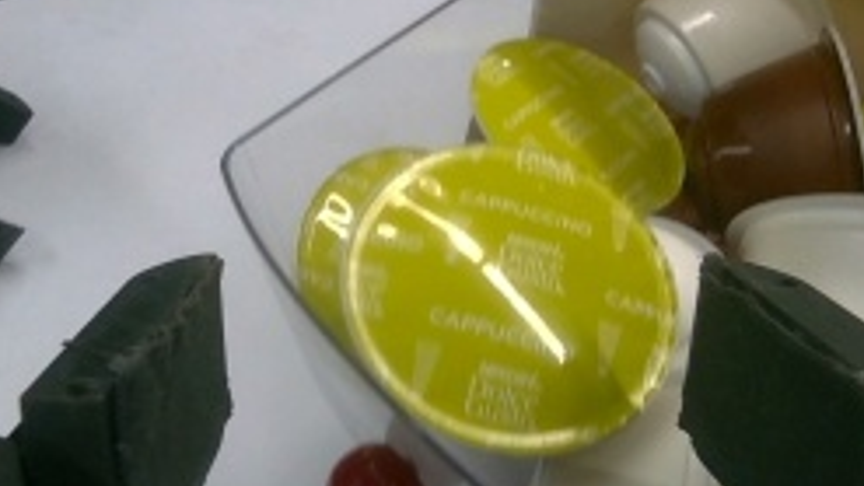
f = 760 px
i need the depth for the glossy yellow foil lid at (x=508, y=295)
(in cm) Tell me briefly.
Maybe 12.3 centimetres.
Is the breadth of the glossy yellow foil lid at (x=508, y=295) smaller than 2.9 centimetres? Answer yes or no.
no
